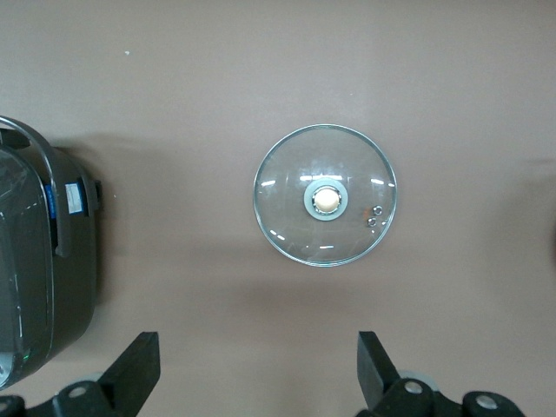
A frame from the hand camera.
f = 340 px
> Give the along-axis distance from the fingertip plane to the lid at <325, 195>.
Approx. 36.0 centimetres.
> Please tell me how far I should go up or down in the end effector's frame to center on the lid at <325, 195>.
5.7 centimetres up.
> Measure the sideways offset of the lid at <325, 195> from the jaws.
7.8 centimetres to the right.
